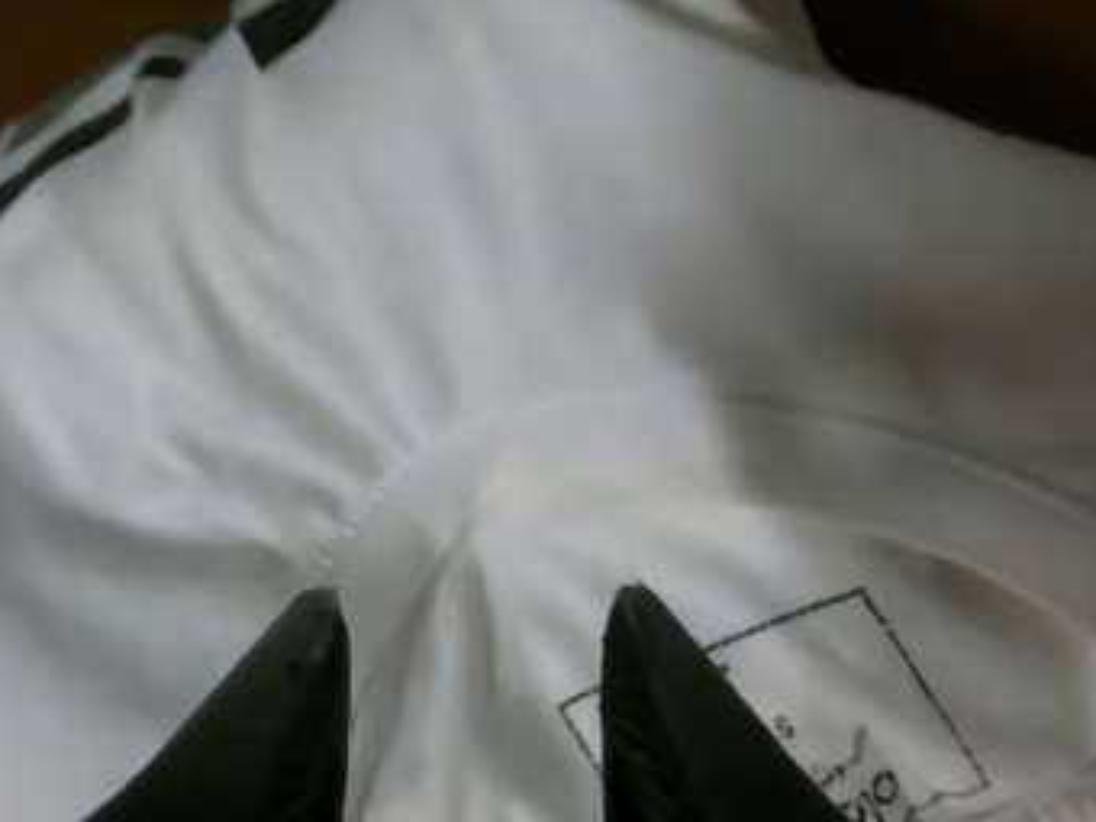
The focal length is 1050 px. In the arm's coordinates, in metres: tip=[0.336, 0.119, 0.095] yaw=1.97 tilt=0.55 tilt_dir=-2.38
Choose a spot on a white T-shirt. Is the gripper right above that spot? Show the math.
White T-shirt: at (475, 307)
Spot straight below the gripper: (575, 551)
Error right in the image ≈ -0.015 m
Error up in the image ≈ 0.038 m
Image right, in the arm's axes = (cos(yaw), sin(yaw)) = (cos(1.97), sin(1.97)) = (-0.389, 0.921)
Image up, in the arm's axes = (-sin(yaw), cos(yaw)) = (-0.921, -0.389)
Move = error right × image right + error up × image up = -0.015 × (-0.389, 0.921) + 0.038 × (-0.921, -0.389) = (-0.029, -0.029) m
Target = tip + move = (0.336, 0.119) + (-0.029, -0.029) = (0.307, 0.090) m
Length of the move = √((-0.029)² + (-0.029)²) = 0.041 m
Lined up (within 0.02 m)? 0.041 ≥ 0.02, so no
